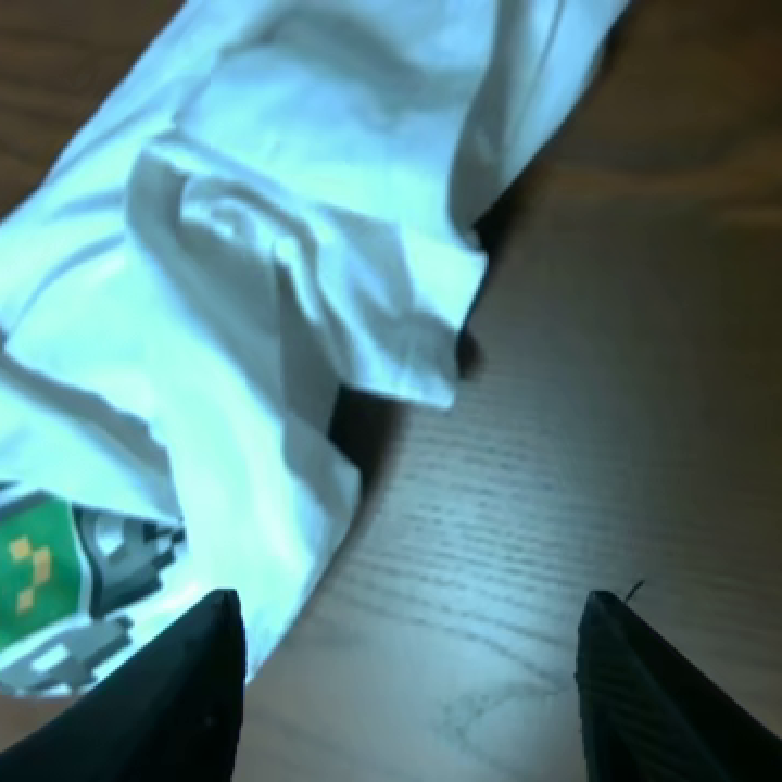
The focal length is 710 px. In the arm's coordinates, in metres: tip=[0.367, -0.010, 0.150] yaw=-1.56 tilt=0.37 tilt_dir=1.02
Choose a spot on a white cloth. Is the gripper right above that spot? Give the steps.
White cloth: pixel (68, 433)
Going straight down, the gripper lands at: (560, 386)
Gap right in the image ≈ -0.194 m
Gap up in the image ≈ -0.029 m
Image right, in the arm's axes = (cos(yaw), sin(yaw)) = (cos(-1.56), sin(-1.56)) = (0.011, -1.000)
Image up, in the arm's axes = (-sin(yaw), cos(yaw)) = (1.000, 0.011)
Move = gap right × image right + gap up × image up = -0.194 × (0.011, -1.000) + (-0.029) × (1.000, 0.011) = (-0.031, 0.194) m
New position = tip + move = (0.367, -0.010) + (-0.031, 0.194) = (0.336, 0.184) m
Distance to move = √((-0.031)² + 0.194²) = 0.196 m
Lined up (within 0.02 m)? 0.196 ≥ 0.02, so no
